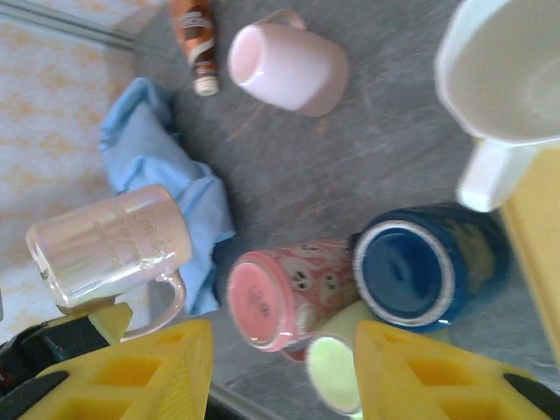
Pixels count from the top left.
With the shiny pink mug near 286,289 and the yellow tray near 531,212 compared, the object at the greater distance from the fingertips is the yellow tray.
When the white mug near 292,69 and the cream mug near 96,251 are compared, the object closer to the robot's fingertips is the cream mug.
